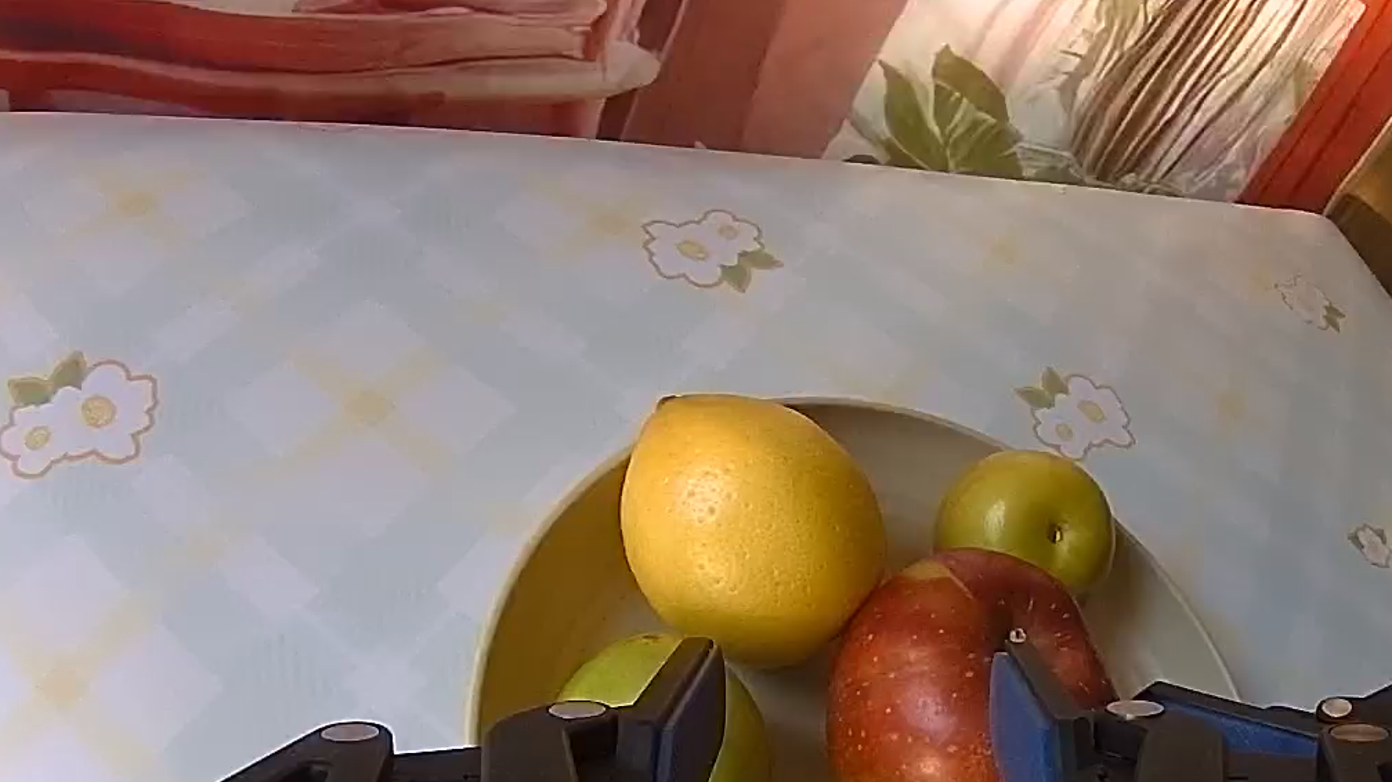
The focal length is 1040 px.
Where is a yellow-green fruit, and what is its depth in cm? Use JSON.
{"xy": [752, 529], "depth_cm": 20.7}
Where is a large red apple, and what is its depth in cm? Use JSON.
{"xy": [907, 691], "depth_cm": 19.0}
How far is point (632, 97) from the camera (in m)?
0.461
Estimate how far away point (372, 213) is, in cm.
28.8
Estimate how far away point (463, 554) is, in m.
0.234
